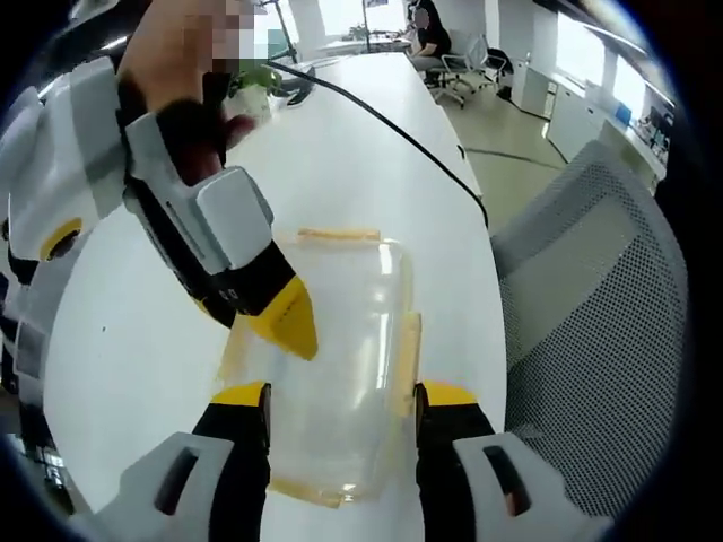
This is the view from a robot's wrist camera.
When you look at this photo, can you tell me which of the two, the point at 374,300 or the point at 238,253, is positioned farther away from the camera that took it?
the point at 374,300
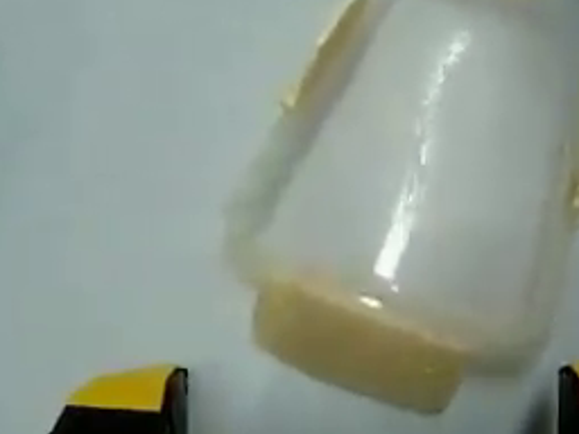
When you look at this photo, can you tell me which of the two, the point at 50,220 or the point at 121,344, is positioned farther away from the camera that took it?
the point at 50,220
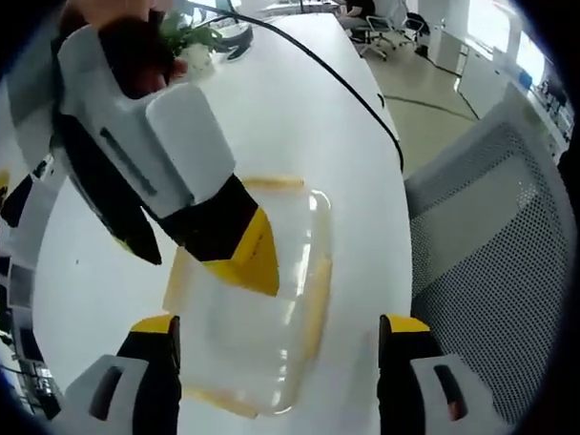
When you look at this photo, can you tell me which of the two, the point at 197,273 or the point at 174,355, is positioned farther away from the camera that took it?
the point at 197,273
